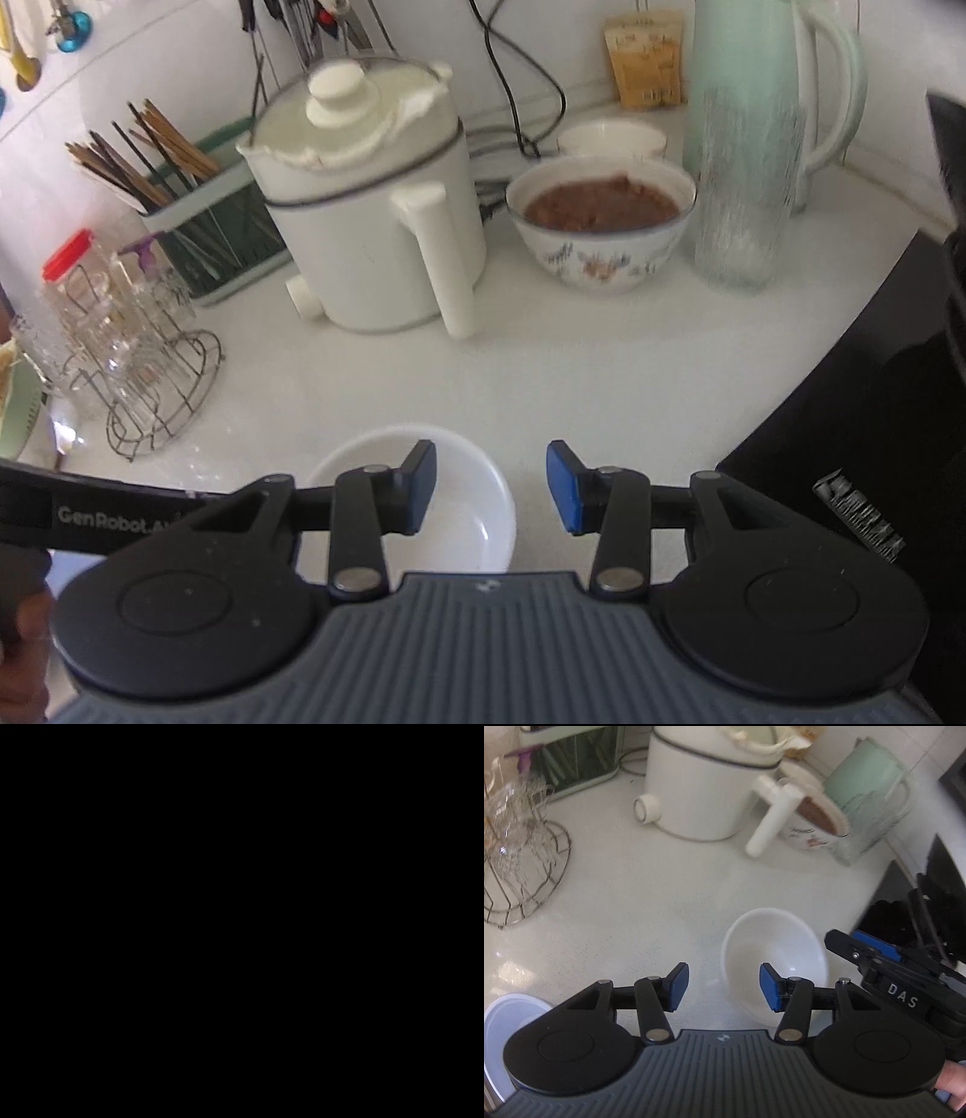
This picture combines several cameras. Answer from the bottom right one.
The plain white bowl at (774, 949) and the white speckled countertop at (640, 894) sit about 15.8 cm from each other.
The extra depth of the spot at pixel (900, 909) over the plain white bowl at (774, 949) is 19.3 cm.
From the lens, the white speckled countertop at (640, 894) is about 24.5 cm away.
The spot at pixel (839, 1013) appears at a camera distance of 7.0 cm.
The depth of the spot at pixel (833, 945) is 17.3 cm.
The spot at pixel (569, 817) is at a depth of 25.6 cm.
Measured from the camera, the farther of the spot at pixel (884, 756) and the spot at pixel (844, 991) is the spot at pixel (884, 756).
